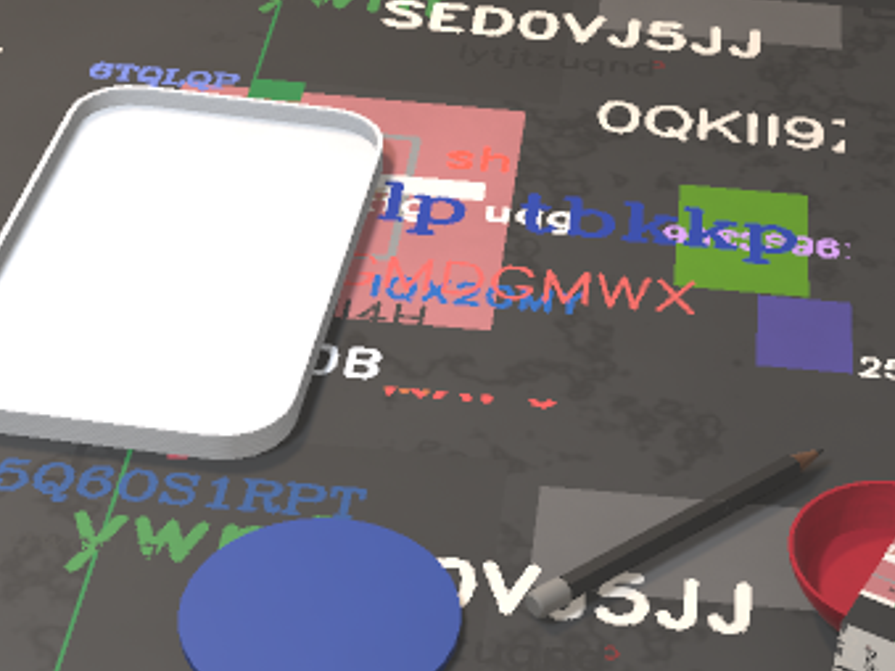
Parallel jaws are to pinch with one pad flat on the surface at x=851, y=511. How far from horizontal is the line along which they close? 27 deg.
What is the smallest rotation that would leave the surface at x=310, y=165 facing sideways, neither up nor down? 90 deg.
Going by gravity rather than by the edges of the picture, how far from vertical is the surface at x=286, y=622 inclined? 90 deg.
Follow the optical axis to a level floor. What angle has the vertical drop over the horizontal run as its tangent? 38 deg.
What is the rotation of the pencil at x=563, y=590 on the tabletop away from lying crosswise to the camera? 37 deg.
